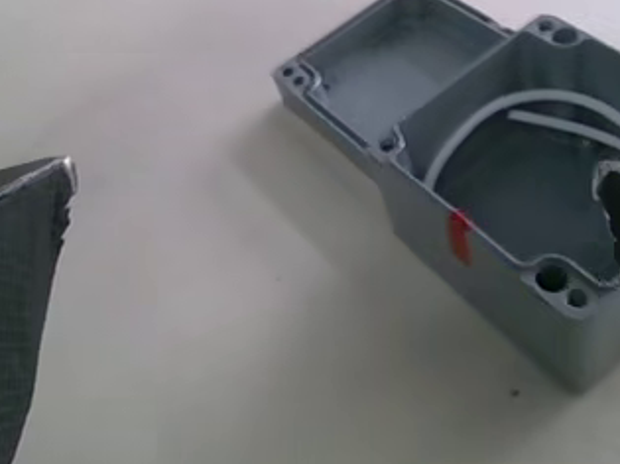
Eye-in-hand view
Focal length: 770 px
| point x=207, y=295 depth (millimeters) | 259 |
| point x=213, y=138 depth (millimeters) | 299 |
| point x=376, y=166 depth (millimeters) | 228 |
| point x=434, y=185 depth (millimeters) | 237 |
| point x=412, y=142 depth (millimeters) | 231 |
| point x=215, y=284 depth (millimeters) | 260 |
